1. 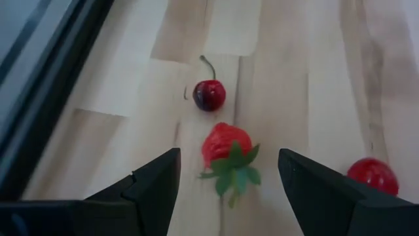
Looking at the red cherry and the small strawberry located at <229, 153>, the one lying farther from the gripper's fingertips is the red cherry.
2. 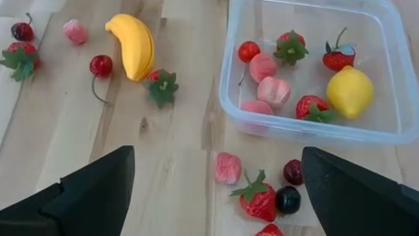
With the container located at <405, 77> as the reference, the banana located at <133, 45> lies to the left in the picture.
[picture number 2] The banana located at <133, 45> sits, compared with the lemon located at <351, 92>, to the left in the photo.
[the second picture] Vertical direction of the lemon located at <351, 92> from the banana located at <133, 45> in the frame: down
